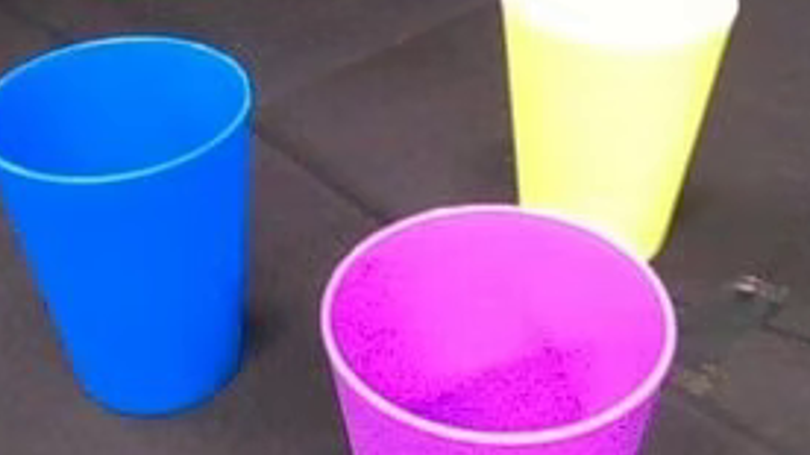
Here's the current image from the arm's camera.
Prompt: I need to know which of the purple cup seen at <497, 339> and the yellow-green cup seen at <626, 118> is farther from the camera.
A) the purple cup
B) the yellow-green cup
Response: B

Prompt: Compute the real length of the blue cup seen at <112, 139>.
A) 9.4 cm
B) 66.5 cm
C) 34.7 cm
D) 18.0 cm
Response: A

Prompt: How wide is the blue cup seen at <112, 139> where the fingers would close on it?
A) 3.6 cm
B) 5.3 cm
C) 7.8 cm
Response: B

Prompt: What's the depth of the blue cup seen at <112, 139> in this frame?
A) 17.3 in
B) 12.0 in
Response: B

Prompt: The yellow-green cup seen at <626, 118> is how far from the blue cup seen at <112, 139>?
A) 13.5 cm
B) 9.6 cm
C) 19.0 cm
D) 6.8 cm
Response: A

